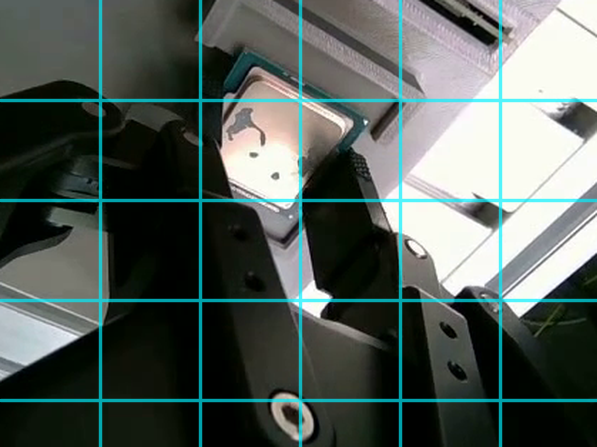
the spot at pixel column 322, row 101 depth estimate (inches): 5.6
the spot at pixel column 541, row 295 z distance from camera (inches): 8.4
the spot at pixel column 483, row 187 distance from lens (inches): 7.3
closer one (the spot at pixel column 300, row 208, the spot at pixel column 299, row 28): spot at pixel column 299, row 28
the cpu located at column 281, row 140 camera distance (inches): 5.8
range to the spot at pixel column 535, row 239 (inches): 7.8
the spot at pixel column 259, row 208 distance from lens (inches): 6.5
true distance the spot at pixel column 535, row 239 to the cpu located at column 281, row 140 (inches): 4.0
